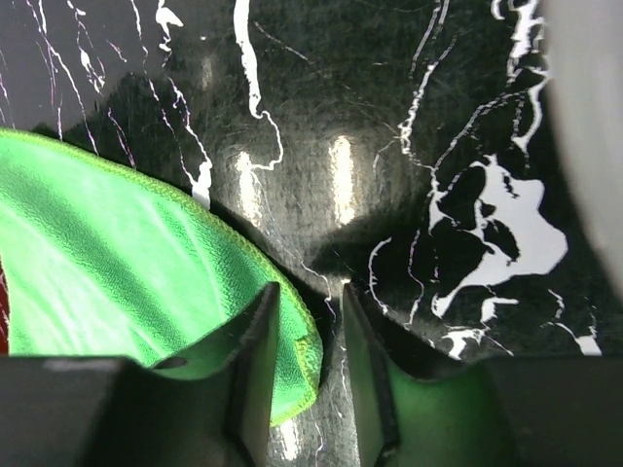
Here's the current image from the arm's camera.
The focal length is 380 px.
### What distance is the spot at (501, 121) from the camera at?
10.7 cm

### is the spot at (29, 289) more distant from the lens than the spot at (552, 436)
Yes or no?
yes

### Given 27 cm, is the spot at (293, 446) nearer the camera than that? Yes or no?
yes

### What depth does the camera see the spot at (162, 101) at?
16.3 cm

### Checking: how far is the spot at (455, 271) from my camera right now?
12.9 cm

